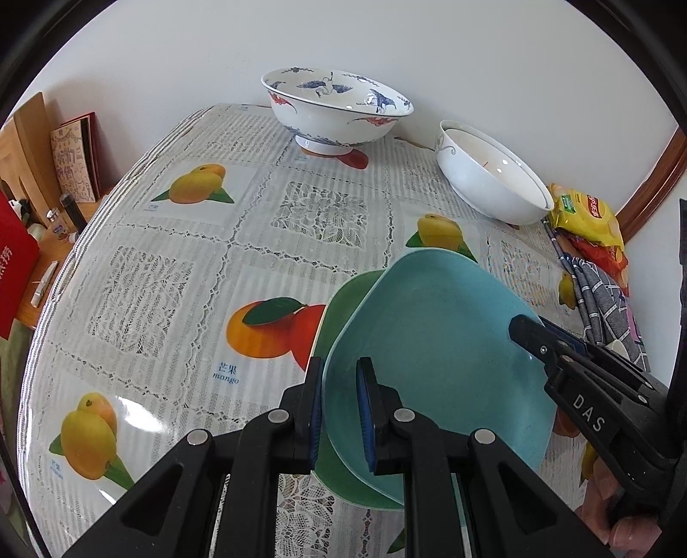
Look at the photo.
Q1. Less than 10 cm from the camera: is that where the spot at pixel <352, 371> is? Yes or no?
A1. No

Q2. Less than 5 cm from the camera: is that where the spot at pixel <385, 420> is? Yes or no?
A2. No

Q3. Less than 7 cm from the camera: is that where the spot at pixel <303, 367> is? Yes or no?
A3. No

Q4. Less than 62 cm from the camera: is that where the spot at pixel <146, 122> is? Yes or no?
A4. Yes

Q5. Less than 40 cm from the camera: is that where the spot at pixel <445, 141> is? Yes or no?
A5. Yes

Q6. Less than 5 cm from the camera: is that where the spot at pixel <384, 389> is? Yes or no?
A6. No

